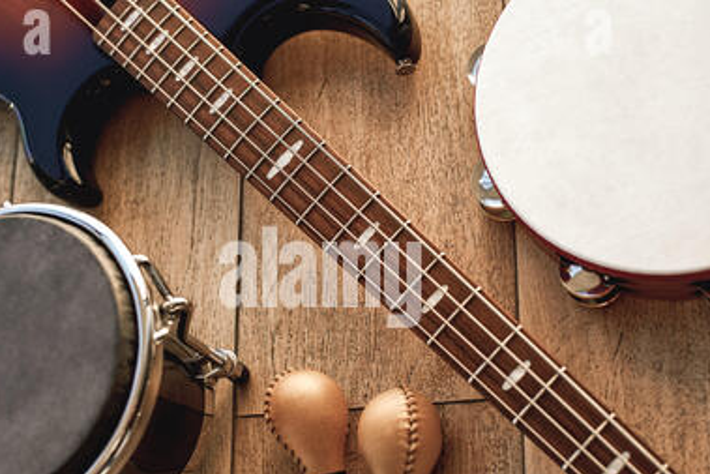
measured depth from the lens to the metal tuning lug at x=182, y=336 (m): 0.80
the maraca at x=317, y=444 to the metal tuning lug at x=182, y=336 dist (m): 0.13
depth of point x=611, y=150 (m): 0.78
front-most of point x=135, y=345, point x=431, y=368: point x=135, y=345
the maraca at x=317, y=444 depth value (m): 0.84
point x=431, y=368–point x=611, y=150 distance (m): 0.21
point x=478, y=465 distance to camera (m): 0.86
